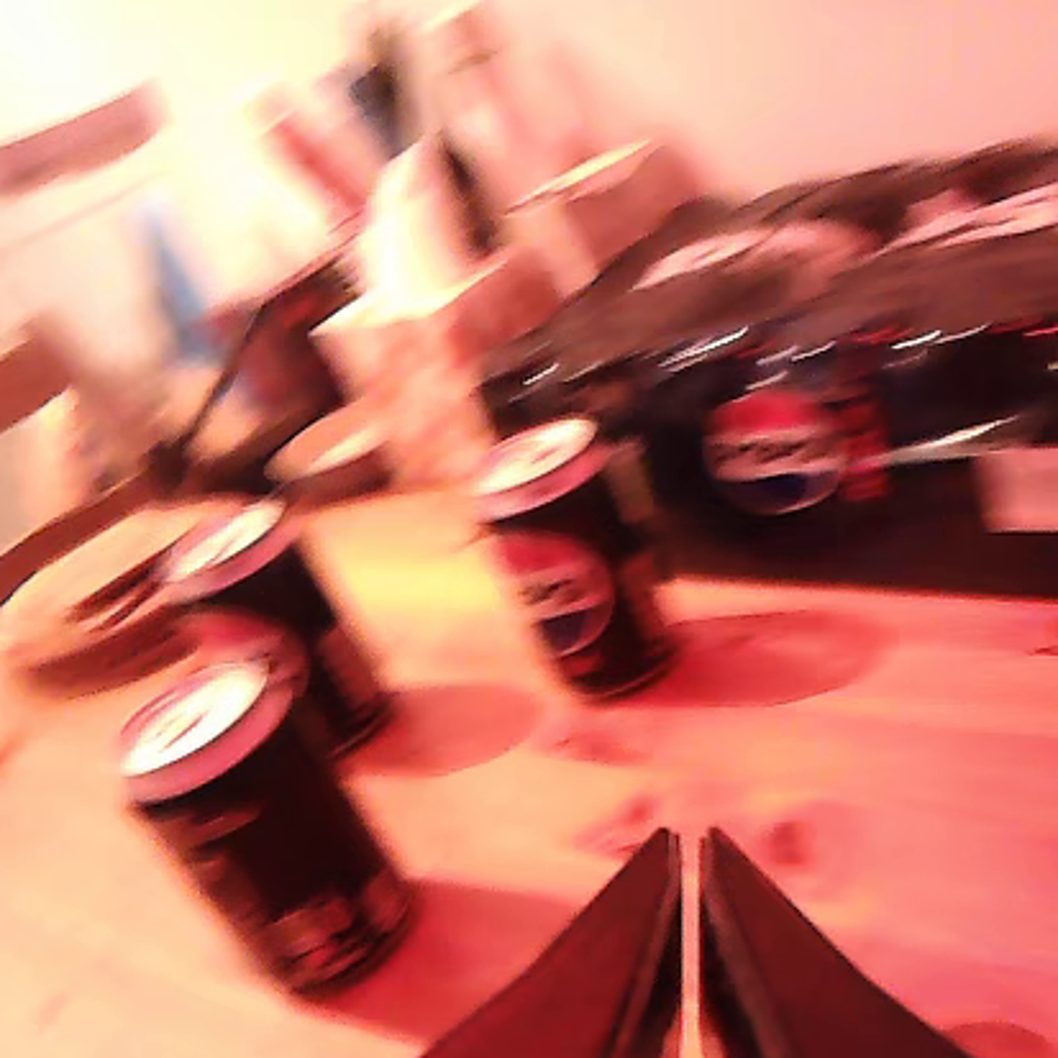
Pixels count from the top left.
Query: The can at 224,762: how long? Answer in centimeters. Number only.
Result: 12.4
